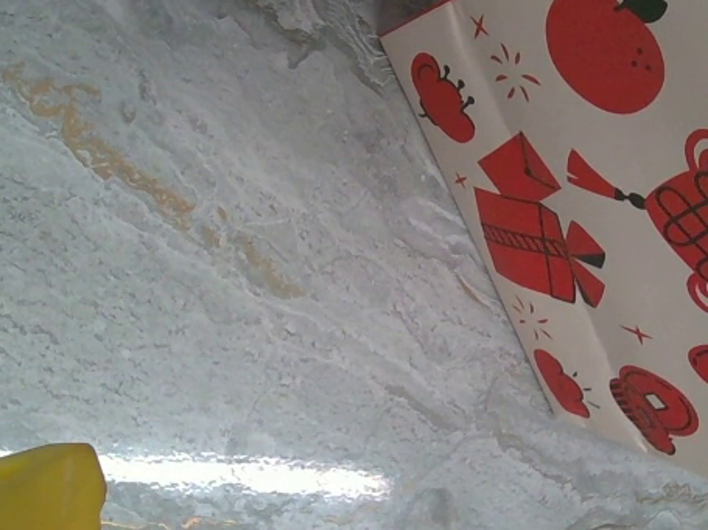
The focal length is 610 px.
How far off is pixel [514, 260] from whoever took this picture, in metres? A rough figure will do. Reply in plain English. The depth of pixel [514, 260] is 0.26 m.
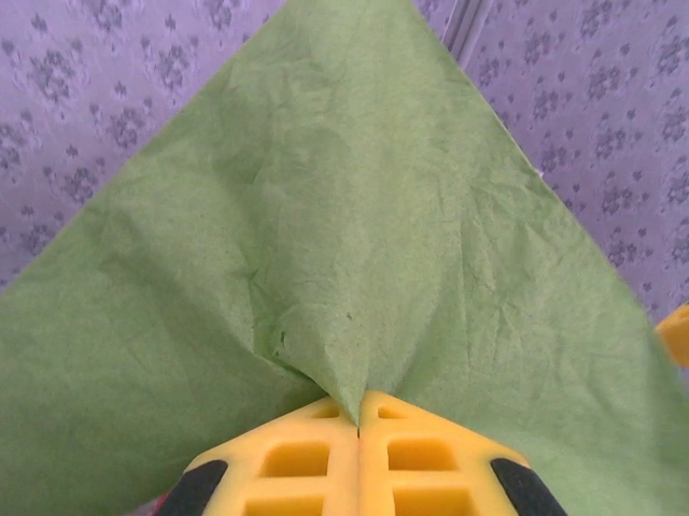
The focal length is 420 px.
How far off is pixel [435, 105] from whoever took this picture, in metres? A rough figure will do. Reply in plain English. The depth of pixel [435, 105] is 0.12 m.
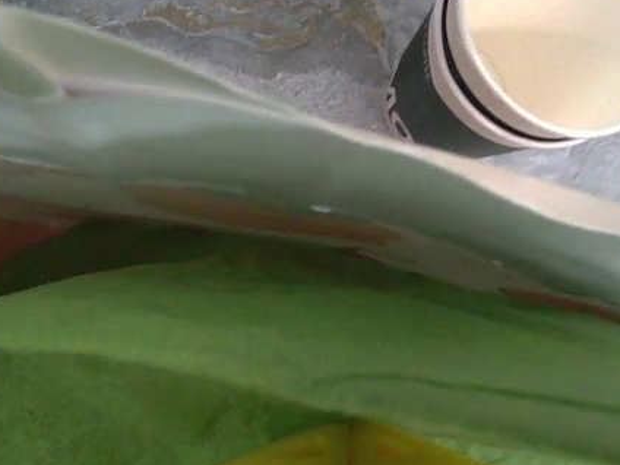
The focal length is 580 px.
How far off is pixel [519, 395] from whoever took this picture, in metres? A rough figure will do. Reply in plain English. The depth of pixel [519, 395] is 0.07 m.
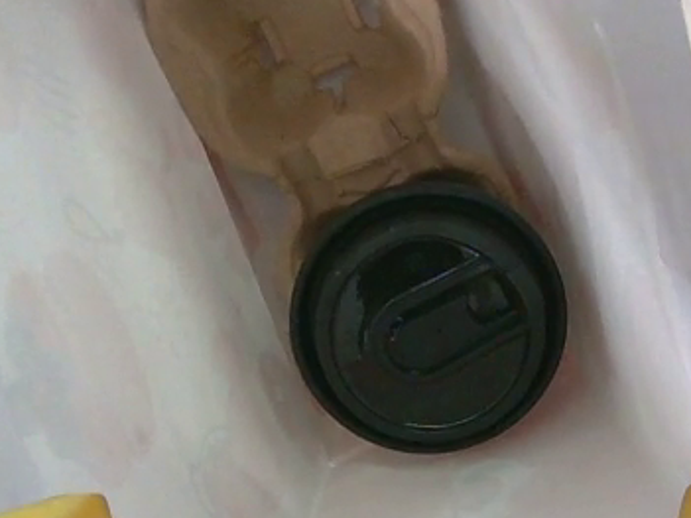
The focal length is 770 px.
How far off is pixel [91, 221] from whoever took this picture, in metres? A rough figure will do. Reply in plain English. The depth of pixel [91, 221] is 0.21 m.
